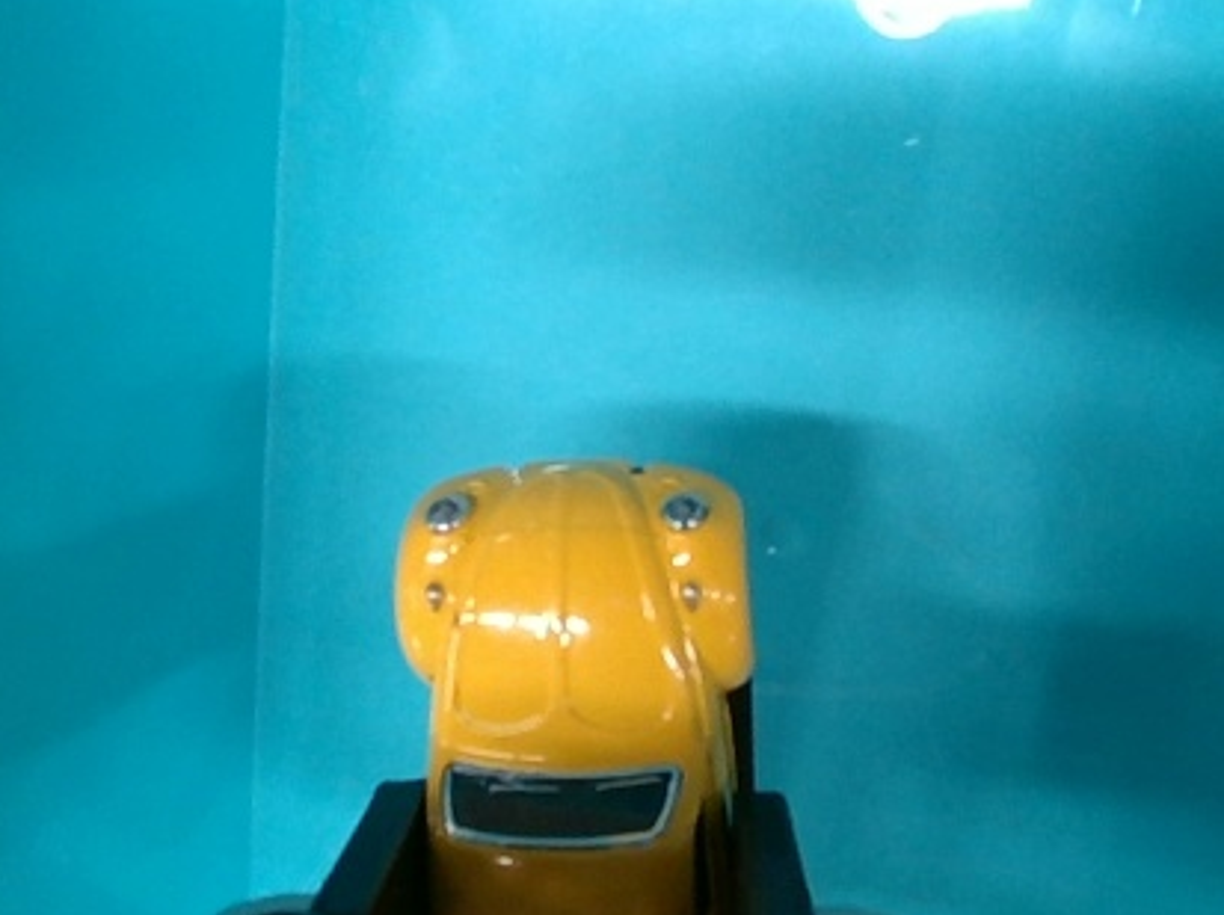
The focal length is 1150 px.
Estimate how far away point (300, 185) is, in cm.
22.6
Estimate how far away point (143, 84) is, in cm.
18.5
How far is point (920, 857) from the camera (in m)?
0.243
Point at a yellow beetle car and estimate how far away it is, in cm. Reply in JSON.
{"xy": [567, 593], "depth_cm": 14.3}
